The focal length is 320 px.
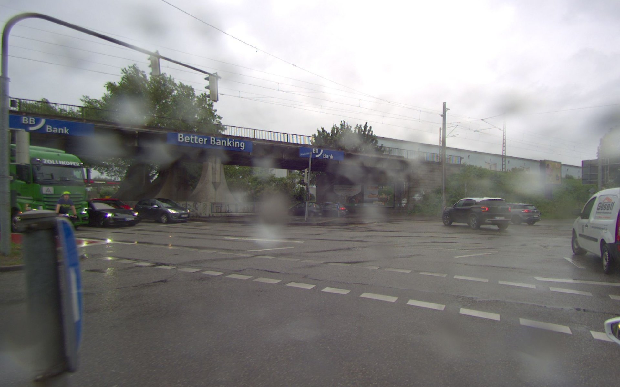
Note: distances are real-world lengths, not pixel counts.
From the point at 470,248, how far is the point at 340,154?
23.0 metres

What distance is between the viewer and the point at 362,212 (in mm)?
35420

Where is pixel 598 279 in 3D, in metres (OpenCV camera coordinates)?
(5.54, 1.55, 6.17)

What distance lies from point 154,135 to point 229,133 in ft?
19.0

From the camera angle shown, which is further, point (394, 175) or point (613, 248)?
point (394, 175)

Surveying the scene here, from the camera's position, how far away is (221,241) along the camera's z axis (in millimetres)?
11128

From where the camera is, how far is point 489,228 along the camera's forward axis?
15554mm

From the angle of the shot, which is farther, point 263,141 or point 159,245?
point 263,141

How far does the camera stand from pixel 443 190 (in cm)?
3745

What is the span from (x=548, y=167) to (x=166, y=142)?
138 feet

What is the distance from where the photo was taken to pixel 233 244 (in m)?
10.4

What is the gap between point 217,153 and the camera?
28.8m

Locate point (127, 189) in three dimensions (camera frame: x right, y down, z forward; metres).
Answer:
(-17.23, -0.55, 29.65)

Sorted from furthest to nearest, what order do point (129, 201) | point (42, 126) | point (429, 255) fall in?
point (129, 201)
point (42, 126)
point (429, 255)

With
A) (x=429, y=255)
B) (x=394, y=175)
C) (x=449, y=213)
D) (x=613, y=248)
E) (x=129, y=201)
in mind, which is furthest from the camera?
(x=394, y=175)

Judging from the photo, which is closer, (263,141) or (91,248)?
(91,248)

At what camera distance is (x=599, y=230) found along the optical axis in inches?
259

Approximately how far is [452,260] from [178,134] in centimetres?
2234

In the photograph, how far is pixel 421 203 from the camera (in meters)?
37.1

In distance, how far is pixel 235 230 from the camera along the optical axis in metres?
14.8

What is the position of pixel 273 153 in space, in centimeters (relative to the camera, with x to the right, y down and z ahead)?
(-361, -383, 2960)

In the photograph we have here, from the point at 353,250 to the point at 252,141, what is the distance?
66.7ft

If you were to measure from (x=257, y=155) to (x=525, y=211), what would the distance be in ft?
76.7
